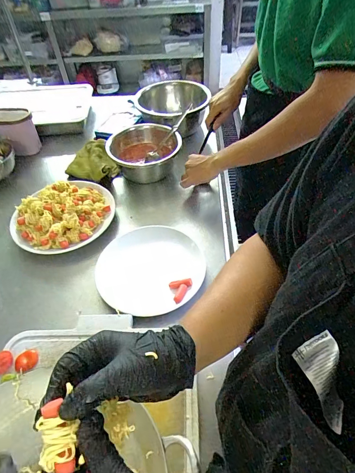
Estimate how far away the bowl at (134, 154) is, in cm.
88.8
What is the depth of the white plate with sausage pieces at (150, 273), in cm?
66.8
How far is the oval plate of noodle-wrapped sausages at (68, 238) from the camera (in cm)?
78.0
